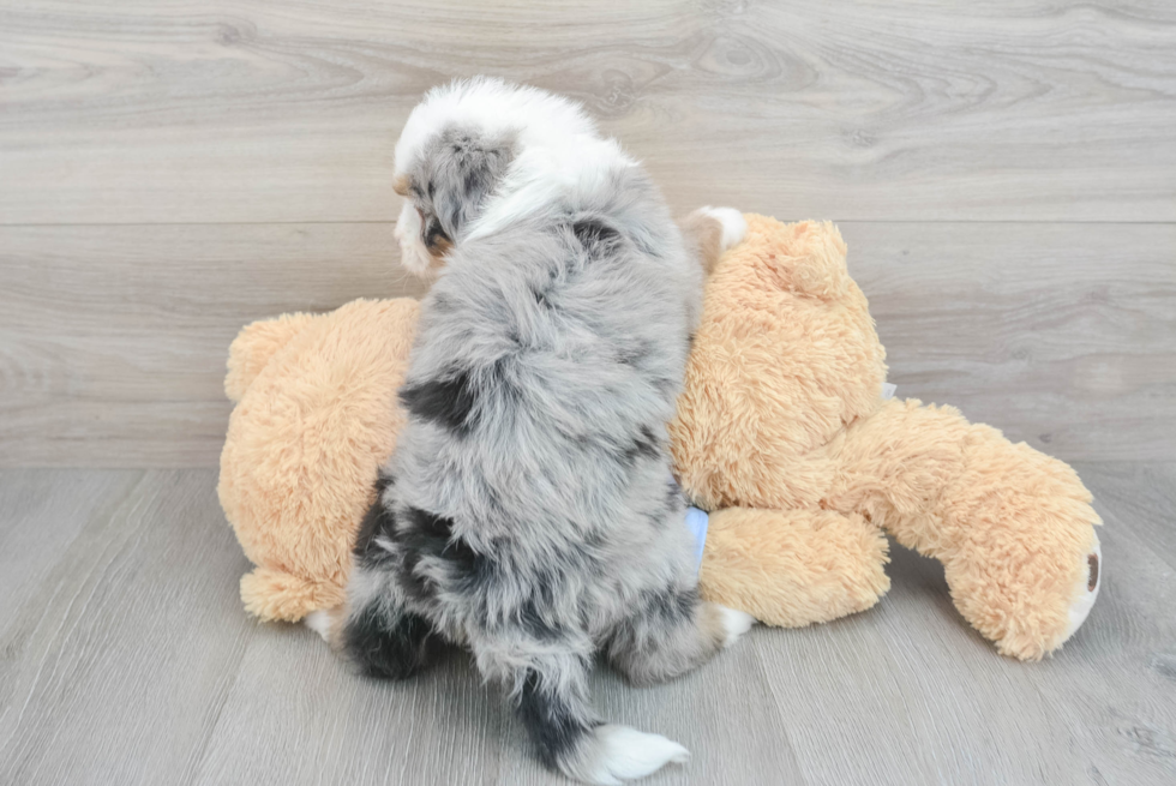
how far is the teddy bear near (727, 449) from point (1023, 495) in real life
About 16.0 cm
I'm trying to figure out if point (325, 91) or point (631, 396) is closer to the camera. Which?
Point (631, 396)
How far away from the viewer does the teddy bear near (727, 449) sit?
About 53.3 cm
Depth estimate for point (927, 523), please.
About 54.4 cm
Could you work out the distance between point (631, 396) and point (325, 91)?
About 30.9 cm
